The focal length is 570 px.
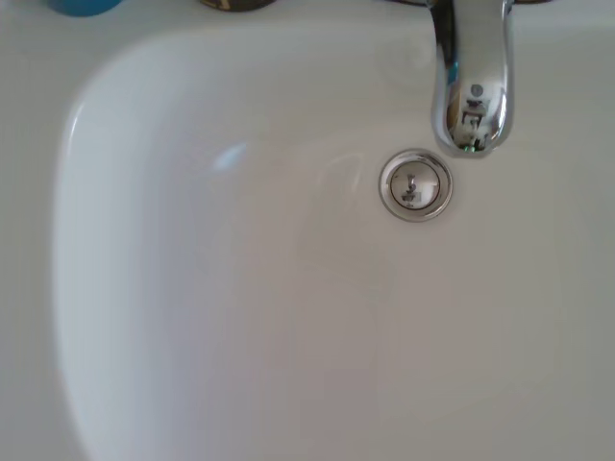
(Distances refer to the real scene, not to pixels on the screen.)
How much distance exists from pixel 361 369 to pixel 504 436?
114mm

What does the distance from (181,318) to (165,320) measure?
11mm

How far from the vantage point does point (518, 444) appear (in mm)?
424

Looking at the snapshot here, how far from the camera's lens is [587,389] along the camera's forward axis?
42.8 cm

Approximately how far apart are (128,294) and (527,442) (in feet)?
1.009

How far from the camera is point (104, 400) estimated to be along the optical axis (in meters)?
0.402

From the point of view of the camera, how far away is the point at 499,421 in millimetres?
426

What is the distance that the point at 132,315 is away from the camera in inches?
16.24

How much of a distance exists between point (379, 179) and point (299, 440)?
0.667ft

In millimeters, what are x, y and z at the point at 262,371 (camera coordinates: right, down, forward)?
(-39, 103, 430)

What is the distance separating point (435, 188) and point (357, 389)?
16.2 cm

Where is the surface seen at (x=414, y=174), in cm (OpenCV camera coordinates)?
(7.5, -4.5, 43.7)

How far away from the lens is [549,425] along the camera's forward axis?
1.395ft

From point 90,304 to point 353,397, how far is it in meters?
0.199

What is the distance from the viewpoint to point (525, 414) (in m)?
0.426

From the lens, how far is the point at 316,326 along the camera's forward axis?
433 millimetres

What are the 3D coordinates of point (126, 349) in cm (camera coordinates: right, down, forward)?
(-13.4, 8.2, 41.0)

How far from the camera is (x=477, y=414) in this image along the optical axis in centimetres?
42.7
